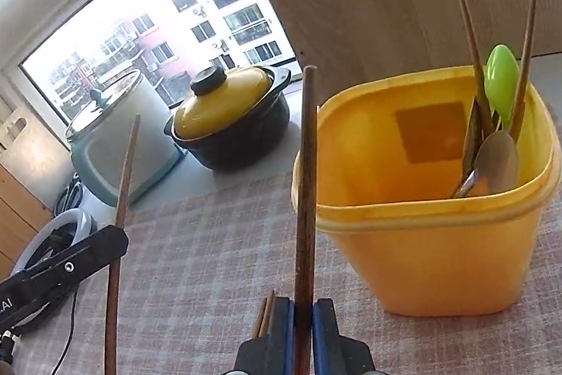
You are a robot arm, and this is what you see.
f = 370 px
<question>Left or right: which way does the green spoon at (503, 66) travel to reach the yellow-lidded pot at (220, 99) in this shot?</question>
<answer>left</answer>
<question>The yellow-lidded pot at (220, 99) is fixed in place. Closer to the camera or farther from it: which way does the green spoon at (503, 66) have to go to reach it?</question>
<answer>farther</answer>
